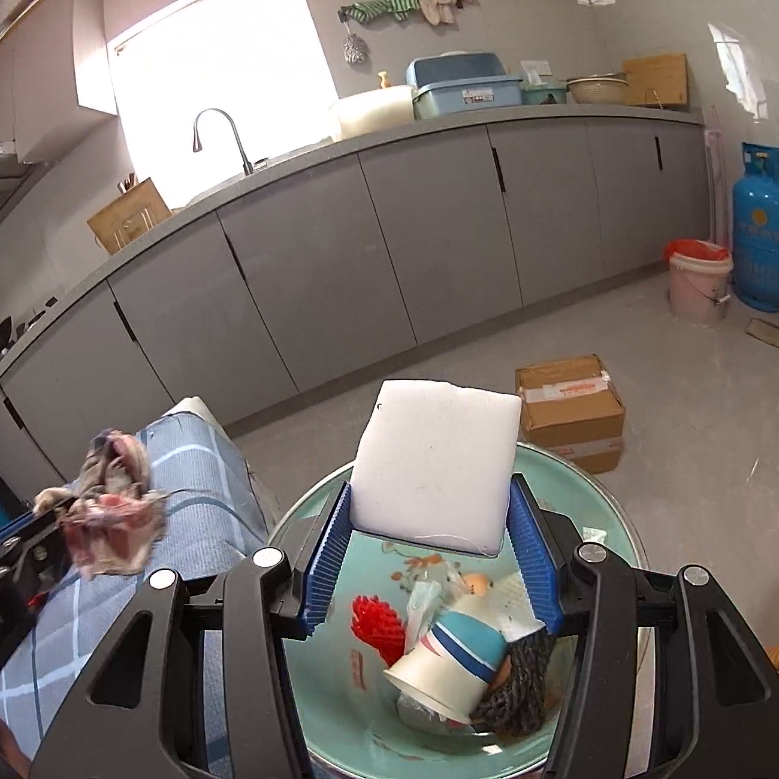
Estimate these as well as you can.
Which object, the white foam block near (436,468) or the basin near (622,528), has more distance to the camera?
the basin
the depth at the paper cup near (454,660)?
19.1 cm
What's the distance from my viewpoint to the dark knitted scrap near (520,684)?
18.2 cm
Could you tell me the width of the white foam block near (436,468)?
5.0 cm
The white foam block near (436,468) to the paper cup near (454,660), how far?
16.5 cm
